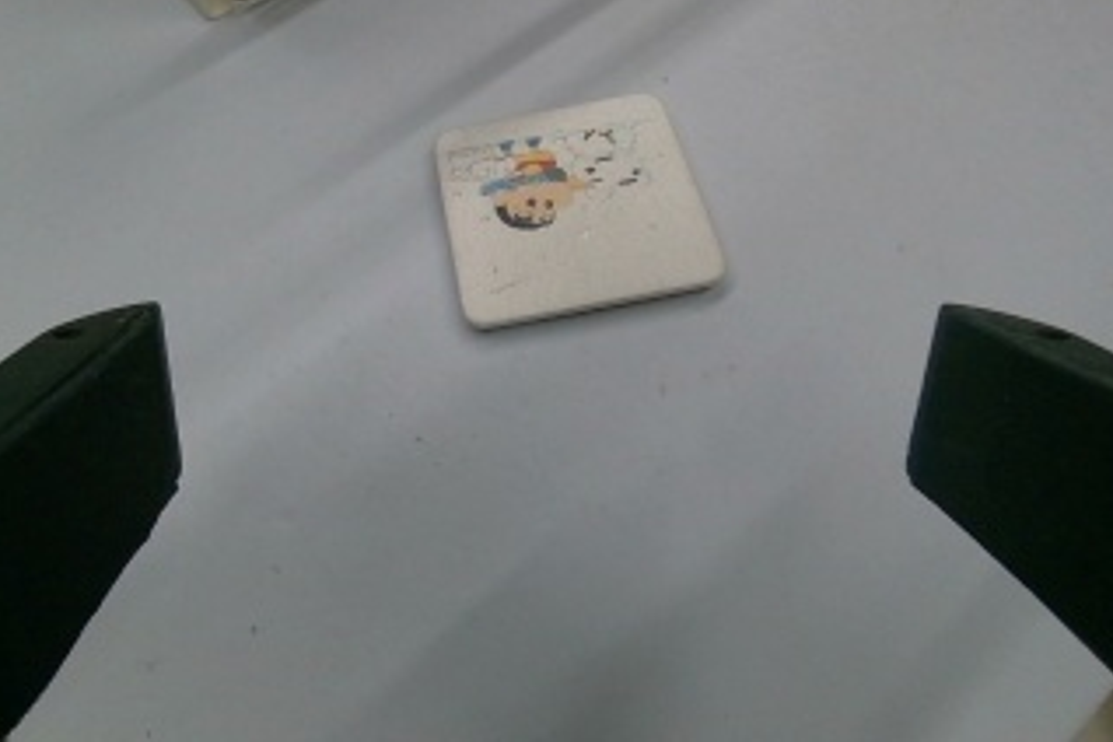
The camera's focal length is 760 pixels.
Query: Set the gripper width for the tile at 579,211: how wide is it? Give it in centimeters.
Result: 5.8 centimeters wide.
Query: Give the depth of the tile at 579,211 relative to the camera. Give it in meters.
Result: Maybe 0.179 meters.
